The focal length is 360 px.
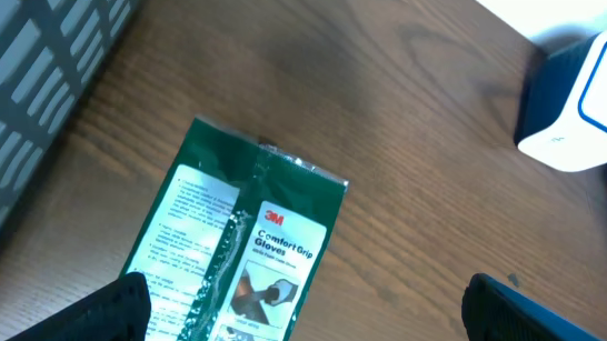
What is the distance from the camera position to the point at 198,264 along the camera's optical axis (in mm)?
258

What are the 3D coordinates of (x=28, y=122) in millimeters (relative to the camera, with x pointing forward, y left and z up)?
(169, 130, 23)

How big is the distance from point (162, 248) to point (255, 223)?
0.222 feet

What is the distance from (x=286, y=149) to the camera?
0.309 metres

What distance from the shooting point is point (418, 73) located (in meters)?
0.369

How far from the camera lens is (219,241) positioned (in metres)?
0.265

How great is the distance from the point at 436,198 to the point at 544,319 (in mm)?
295

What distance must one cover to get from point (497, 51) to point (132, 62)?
386 mm

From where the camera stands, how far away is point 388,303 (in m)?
0.316

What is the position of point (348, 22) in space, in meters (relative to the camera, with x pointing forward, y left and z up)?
(0.352, -0.044, 0.145)

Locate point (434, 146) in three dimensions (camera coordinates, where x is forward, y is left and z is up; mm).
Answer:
(361, -131, 25)

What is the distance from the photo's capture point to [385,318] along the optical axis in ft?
1.028

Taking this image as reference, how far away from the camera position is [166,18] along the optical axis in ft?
0.966

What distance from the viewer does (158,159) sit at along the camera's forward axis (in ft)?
0.900

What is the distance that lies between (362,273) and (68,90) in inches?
9.98

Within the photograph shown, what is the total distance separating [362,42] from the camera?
1.158 feet

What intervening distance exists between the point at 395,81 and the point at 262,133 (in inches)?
5.82

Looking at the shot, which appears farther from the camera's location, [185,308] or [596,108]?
[596,108]

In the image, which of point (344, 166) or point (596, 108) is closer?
point (344, 166)

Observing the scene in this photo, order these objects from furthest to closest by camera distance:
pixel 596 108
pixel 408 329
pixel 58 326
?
pixel 596 108 → pixel 408 329 → pixel 58 326

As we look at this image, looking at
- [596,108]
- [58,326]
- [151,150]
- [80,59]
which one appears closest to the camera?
[58,326]

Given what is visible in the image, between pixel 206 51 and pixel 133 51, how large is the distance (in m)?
0.056

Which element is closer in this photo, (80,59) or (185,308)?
(80,59)
